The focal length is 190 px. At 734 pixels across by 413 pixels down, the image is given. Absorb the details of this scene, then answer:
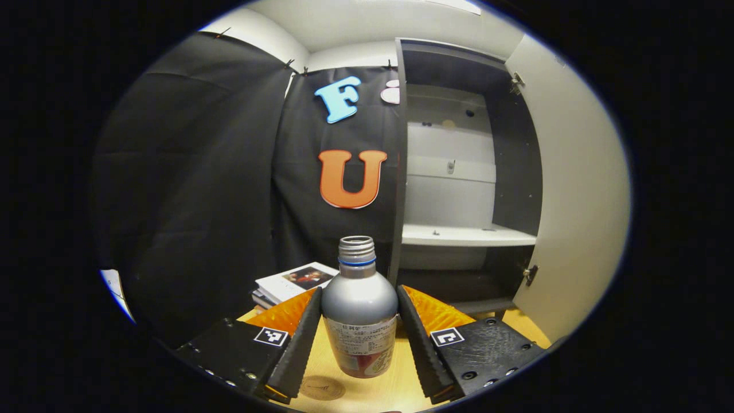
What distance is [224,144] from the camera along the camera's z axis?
55.6 cm

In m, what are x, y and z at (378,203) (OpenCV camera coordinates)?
(0.058, -0.028, 0.762)

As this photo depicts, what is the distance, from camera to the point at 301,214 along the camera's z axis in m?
0.807

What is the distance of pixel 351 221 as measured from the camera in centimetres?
77.8

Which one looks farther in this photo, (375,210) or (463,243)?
(375,210)

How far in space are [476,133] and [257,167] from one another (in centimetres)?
92.1

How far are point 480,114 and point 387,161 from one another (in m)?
0.469

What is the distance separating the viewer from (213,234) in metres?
0.562

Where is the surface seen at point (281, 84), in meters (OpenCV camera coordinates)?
(-0.445, -0.768, 0.695)

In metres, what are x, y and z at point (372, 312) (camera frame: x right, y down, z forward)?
(0.005, 0.073, 0.097)

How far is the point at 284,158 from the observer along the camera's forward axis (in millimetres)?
795

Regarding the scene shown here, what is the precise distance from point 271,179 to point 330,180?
0.985 ft

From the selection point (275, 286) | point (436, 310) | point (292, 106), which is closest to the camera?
point (436, 310)

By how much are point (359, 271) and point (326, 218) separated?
69.9 cm

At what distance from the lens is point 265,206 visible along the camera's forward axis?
2.525ft

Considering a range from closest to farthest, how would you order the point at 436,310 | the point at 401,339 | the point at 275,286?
the point at 436,310
the point at 401,339
the point at 275,286

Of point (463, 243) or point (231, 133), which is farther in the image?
point (231, 133)

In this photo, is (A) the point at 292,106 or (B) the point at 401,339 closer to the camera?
(B) the point at 401,339

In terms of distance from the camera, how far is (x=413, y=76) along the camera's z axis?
470 mm

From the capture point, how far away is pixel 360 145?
788mm

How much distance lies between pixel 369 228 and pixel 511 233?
543 millimetres

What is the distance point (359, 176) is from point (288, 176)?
33.9 cm

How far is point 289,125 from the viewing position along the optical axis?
79.0cm
